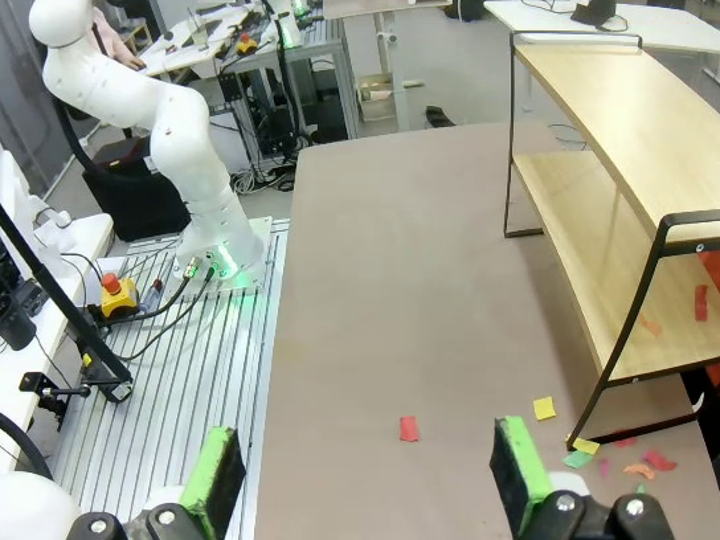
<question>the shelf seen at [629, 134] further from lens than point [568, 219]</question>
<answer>No</answer>
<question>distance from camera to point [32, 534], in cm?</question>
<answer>30.3 cm</answer>
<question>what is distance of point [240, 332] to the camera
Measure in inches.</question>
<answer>37.4 in</answer>
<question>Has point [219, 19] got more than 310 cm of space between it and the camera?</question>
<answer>No</answer>
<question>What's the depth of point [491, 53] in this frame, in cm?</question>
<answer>290.4 cm</answer>
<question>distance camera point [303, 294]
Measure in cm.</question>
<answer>80.7 cm</answer>
